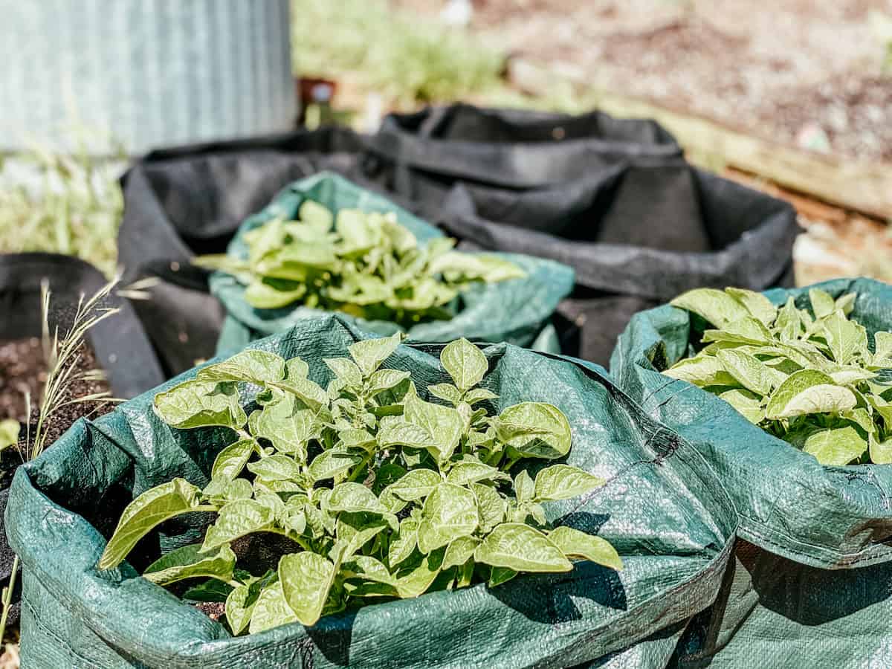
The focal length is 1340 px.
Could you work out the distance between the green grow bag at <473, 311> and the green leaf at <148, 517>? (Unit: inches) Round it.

17

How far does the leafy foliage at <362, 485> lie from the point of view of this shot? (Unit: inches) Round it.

30

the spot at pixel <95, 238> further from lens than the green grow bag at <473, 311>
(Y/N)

Y

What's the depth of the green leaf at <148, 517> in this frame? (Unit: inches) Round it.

29

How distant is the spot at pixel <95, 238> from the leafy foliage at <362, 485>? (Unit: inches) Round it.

31

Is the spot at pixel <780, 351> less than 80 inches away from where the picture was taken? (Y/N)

Y

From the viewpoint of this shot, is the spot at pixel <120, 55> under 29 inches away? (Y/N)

N

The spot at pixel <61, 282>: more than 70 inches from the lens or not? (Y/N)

N

